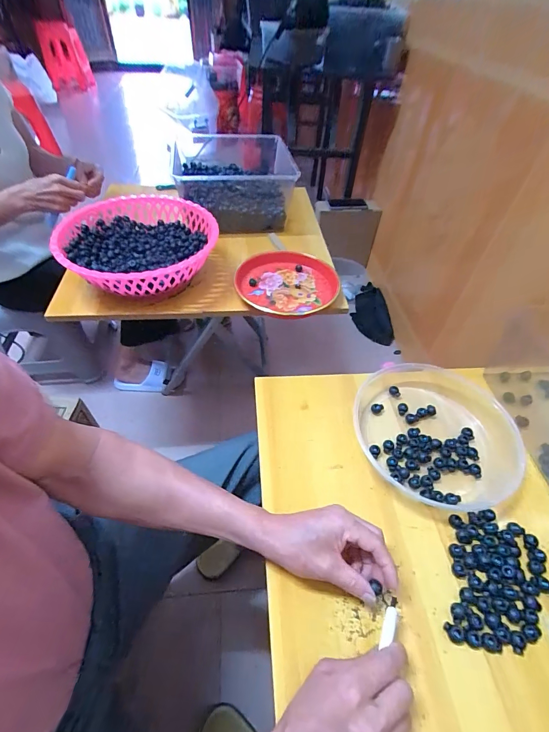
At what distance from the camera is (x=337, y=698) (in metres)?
0.274

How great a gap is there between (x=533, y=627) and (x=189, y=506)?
389mm

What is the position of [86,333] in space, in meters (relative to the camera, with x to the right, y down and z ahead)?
(-0.605, -0.103, 1.095)

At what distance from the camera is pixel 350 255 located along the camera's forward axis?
5.339 ft

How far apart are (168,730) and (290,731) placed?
540 mm

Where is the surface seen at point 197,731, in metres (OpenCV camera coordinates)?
(-0.141, 0.674, 0.629)

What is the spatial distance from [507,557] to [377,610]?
169mm

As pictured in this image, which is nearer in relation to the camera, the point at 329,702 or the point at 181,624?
the point at 329,702

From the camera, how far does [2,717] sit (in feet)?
0.838

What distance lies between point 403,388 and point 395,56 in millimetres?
1524

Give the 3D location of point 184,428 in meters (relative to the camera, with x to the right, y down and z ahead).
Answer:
(-0.311, 0.217, 1.176)

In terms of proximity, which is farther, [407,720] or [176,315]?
[176,315]

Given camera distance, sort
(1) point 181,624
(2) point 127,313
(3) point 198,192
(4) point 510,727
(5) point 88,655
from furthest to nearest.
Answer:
(3) point 198,192 → (1) point 181,624 → (2) point 127,313 → (5) point 88,655 → (4) point 510,727

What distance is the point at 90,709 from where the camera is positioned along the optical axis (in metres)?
0.374

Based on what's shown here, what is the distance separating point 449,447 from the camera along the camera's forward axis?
1.618ft

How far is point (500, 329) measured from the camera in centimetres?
118.5

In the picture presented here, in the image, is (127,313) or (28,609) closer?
(28,609)

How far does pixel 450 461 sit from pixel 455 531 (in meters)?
0.095

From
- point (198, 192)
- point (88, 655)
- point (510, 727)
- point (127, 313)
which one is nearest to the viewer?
point (510, 727)

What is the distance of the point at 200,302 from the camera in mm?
697

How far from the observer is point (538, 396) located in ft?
1.877

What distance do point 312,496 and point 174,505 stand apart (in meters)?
0.193

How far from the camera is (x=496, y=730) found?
316 millimetres
